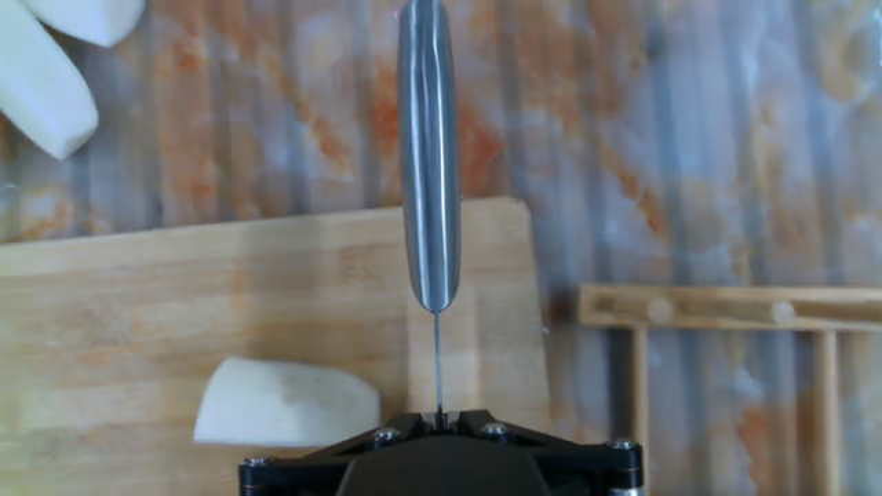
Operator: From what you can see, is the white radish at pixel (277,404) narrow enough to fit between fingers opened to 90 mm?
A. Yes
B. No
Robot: A. Yes
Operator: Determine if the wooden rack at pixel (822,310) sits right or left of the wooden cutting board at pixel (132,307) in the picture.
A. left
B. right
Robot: B. right
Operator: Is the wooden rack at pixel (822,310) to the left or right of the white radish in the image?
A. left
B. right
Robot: B. right
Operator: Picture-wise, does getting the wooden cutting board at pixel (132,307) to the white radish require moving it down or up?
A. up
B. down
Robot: B. down
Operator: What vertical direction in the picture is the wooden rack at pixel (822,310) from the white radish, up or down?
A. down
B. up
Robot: B. up
